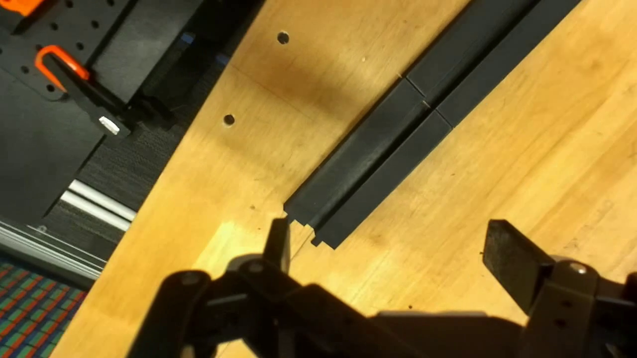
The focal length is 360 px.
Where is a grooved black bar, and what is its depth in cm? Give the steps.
Pixel: (364, 147)
Endpoints: (295, 220), (416, 90)
Size in the image = √((416 - 295)² + (220 - 90)²) = 178 px
True size ≈ 15.6 cm
Depth = focal length × true size / size in the image = 360 × 15.6 / 178 = 31.6 cm
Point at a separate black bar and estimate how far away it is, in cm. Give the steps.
Pixel: (432, 131)
Endpoints: (322, 241), (444, 119)
Size in the image = √((444 - 322)² + (241 - 119)²) = 173 px
True size ≈ 15.5 cm
Depth = focal length × true size / size in the image = 360 × 15.5 / 173 = 32.3 cm
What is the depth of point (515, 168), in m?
0.347
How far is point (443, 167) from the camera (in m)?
0.339
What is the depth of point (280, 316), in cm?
9.6
